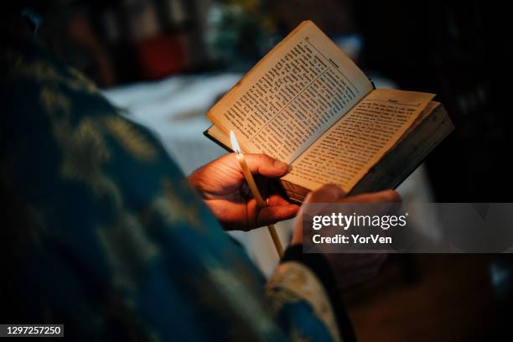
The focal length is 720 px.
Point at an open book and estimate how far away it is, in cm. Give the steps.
Pixel: (328, 118)
Endpoints: (227, 93), (435, 145)
Apparent span = √((435 - 227)² + (145 - 93)²) = 214 px
Real span ≈ 20.0 cm
Distance = focal length × real span / apparent span = 720 × 20.0 / 214 = 67.3 cm
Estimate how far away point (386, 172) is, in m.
0.60
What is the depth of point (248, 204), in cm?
73.0
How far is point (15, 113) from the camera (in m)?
0.49
